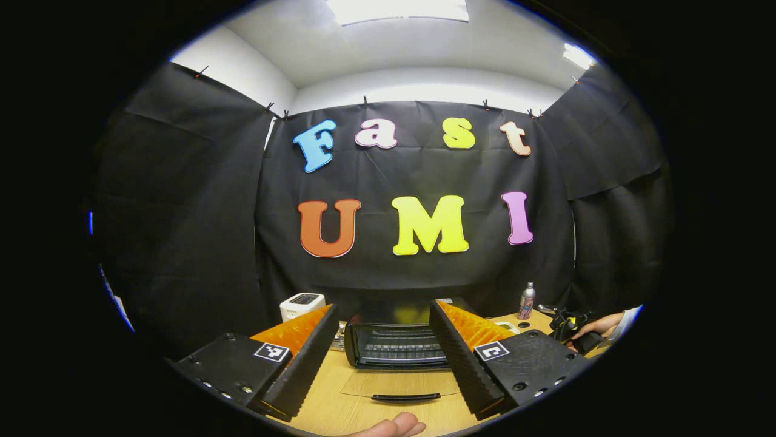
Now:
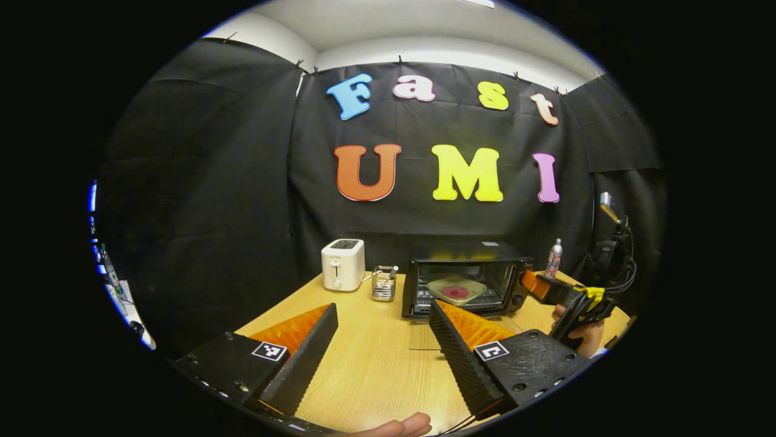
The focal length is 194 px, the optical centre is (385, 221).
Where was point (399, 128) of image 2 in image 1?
[359, 180]
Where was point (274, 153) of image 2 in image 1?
[243, 205]
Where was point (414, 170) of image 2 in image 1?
[375, 226]
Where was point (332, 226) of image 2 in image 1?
[297, 280]
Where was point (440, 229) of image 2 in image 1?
[401, 283]
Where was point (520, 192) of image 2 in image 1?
[488, 238]
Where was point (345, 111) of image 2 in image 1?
[309, 163]
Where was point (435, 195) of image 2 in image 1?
[395, 251]
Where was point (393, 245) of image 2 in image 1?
[356, 298]
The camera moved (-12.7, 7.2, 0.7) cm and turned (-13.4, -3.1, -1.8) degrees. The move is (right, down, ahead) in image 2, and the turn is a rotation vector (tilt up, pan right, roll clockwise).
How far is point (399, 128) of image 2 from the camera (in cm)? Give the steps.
Same point in image 1: (359, 180)
Lens distortion: too large to triangulate
Depth ≈ 80.8 cm
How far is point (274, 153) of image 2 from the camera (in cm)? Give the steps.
Same point in image 1: (243, 205)
Lens distortion: too large to triangulate
Depth ≈ 72.6 cm
